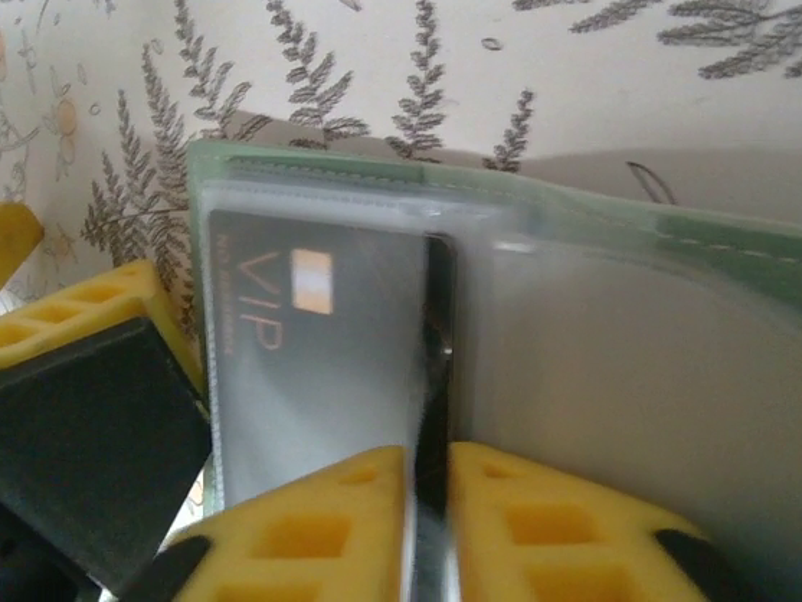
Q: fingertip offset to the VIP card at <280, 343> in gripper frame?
left 3.0 cm / up 0.8 cm / forward 2.6 cm
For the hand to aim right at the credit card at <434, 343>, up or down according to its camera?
up
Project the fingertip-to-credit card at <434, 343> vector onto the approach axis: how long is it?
0.9 cm
